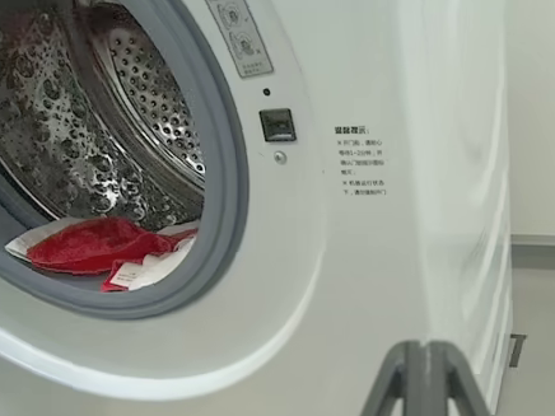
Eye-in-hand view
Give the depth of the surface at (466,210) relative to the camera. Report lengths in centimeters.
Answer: 52 centimeters
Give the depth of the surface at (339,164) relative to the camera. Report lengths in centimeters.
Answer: 41 centimeters
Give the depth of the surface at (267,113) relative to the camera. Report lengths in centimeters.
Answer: 44 centimeters
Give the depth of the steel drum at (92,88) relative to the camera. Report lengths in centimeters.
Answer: 82 centimeters
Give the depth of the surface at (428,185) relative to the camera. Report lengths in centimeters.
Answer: 41 centimeters
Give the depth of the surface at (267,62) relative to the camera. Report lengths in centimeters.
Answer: 43 centimeters
